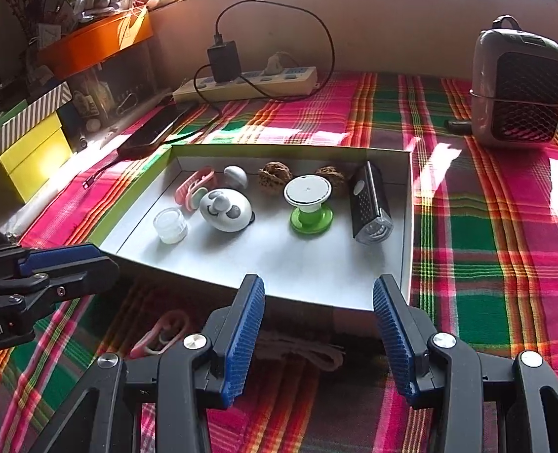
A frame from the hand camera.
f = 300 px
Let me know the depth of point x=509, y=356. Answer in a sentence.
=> The camera is separated from point x=509, y=356 by 5.1in.
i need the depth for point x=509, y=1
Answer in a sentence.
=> Judging by eye, point x=509, y=1 is 11.0in from the camera.
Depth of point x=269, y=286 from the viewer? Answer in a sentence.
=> Along the camera's viewing axis, point x=269, y=286 is 8.0in out.
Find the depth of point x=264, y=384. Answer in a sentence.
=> The image puts point x=264, y=384 at a depth of 6.2in.
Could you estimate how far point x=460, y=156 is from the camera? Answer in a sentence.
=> From where the picture was taken, point x=460, y=156 is about 10.5in away.
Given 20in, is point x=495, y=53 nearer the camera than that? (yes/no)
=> yes
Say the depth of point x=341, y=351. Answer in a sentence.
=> The image puts point x=341, y=351 at a depth of 6.1in.
